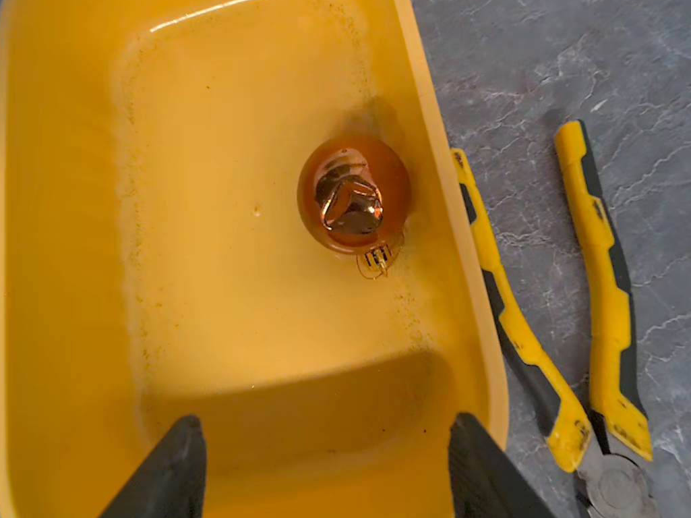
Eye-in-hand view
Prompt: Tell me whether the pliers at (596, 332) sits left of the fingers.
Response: No.

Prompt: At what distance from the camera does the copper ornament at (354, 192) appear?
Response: The camera is 17.3 centimeters from the copper ornament at (354, 192).

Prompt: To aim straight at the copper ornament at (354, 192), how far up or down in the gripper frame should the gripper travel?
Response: Estimate: 1.1 centimeters up.

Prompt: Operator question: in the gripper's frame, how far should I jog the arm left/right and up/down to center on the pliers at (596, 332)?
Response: The sideways and vertical offset from the gripper's axis to the pliers at (596, 332) is 10.0 centimeters right and 3.8 centimeters down.

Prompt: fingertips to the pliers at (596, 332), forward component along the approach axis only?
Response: The pliers at (596, 332): 7.7 centimeters.

